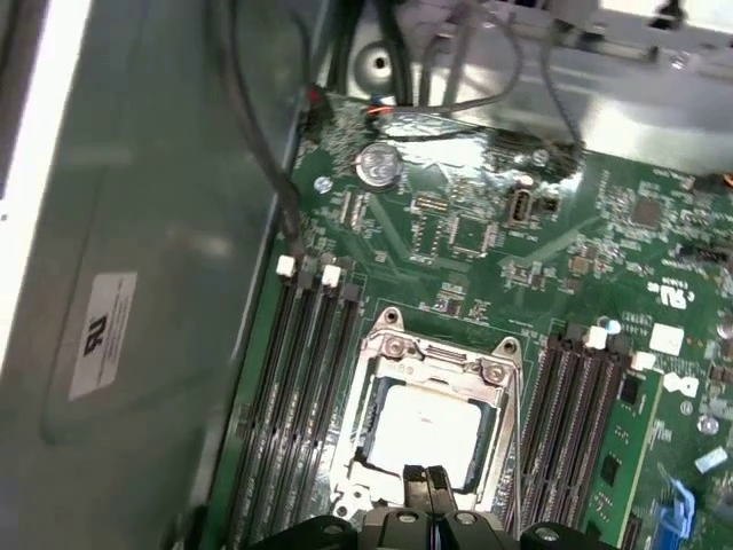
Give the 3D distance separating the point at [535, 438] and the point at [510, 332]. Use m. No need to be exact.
approximately 0.05m
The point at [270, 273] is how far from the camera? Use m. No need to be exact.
approximately 0.22m
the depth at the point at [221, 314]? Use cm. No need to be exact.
approximately 18cm
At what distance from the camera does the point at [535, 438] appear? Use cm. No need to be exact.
approximately 20cm
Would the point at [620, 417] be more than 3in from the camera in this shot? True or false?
true
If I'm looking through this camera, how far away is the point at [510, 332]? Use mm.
approximately 206mm
